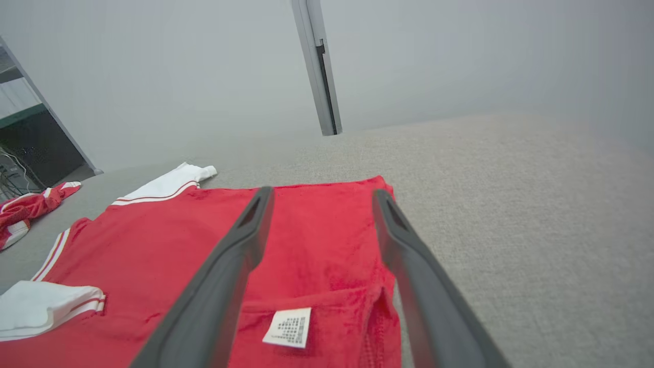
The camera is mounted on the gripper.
What distance separates the surface at (578, 315) from the camera in inches? Number only. Answer: 5.8
how far is the surface at (192, 192) from the surface at (592, 331) in real life
I need it in inches. Number only. Answer: 16.1
Which is closest to the camera between the surface at (192, 192) and the surface at (592, 331)? Answer: surface at (592, 331)
what is distance of the surface at (468, 127) to the camera
I need it in inches. Number only. Answer: 15.2
